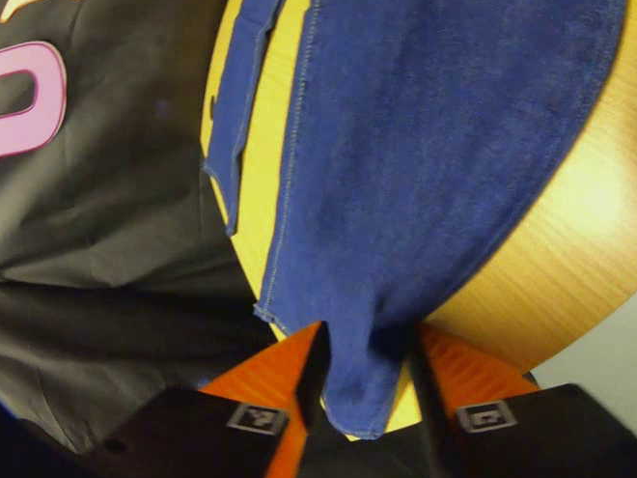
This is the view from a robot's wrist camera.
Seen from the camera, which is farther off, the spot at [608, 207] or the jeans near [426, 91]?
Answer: jeans near [426, 91]
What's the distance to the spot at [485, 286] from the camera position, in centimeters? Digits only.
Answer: 10.3
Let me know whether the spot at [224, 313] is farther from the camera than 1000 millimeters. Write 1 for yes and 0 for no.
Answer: 0
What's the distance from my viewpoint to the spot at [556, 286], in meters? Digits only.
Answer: 0.078
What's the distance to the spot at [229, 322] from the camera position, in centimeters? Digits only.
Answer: 72.8
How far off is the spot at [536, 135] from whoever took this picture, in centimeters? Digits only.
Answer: 7.3
